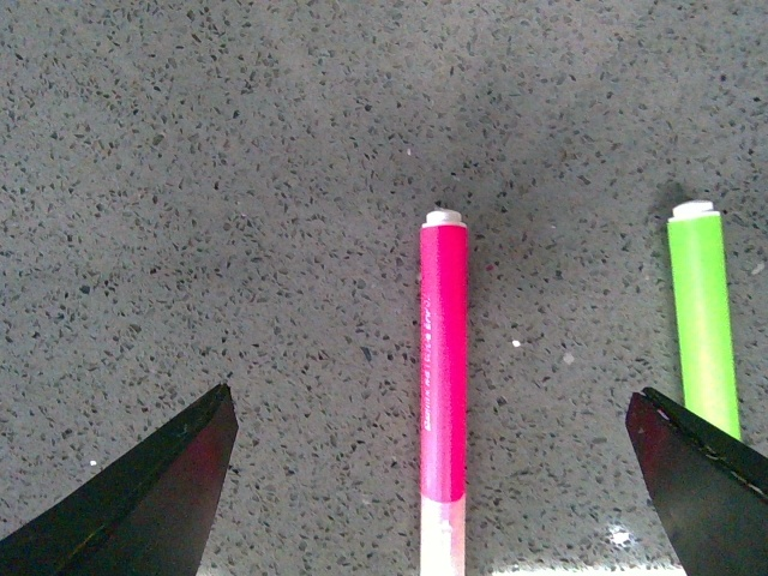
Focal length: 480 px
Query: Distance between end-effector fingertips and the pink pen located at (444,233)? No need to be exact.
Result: 7 cm
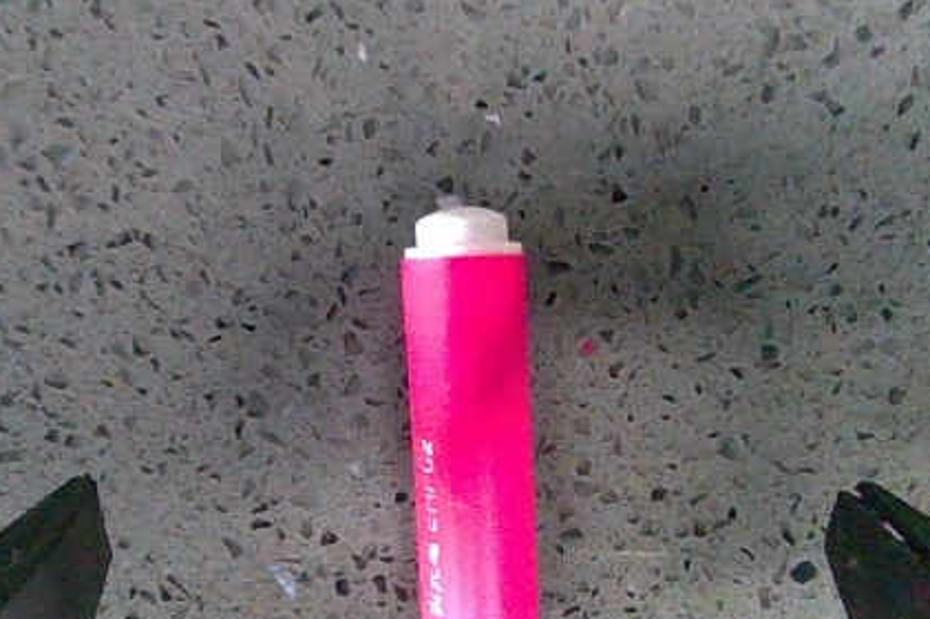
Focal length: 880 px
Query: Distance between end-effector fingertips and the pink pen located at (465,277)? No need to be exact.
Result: 3 cm
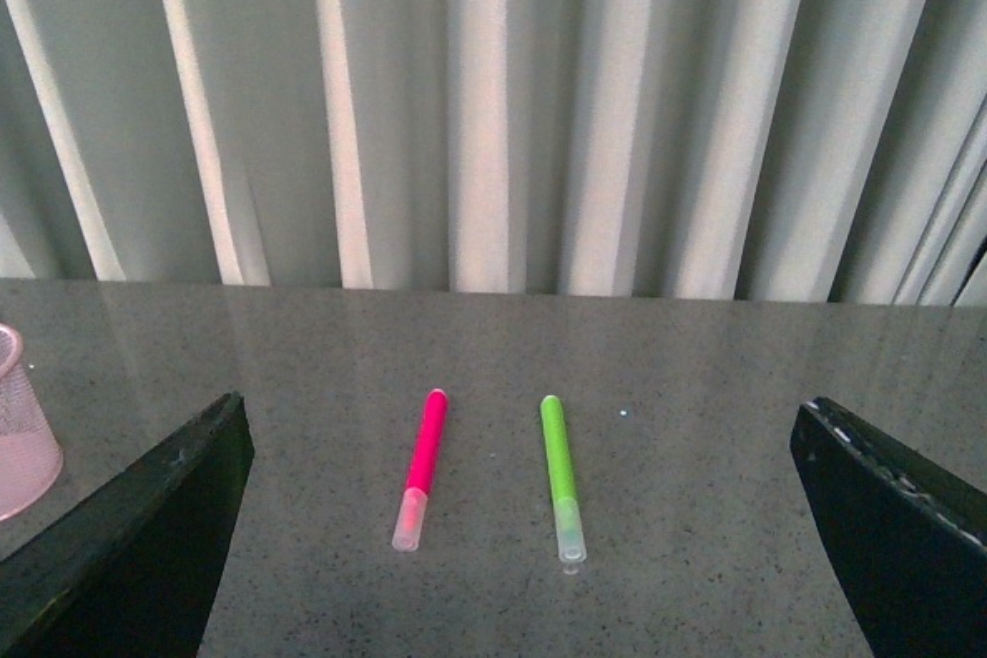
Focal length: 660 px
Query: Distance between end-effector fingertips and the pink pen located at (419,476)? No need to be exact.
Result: 35 cm
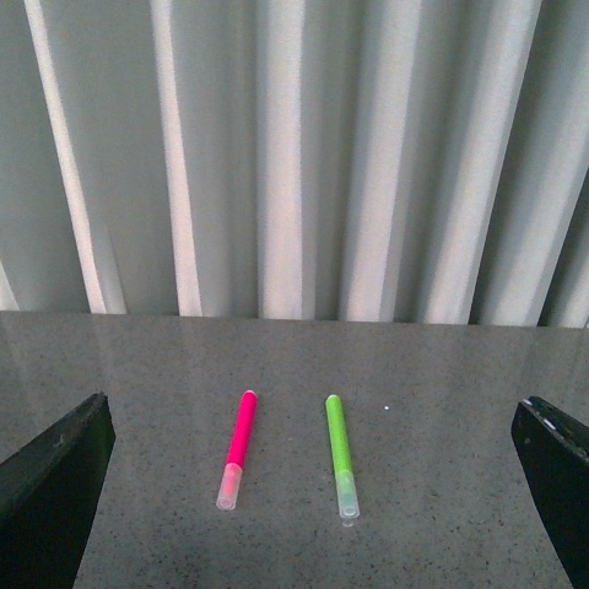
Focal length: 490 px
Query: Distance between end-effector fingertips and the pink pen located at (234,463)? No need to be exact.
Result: 34 cm
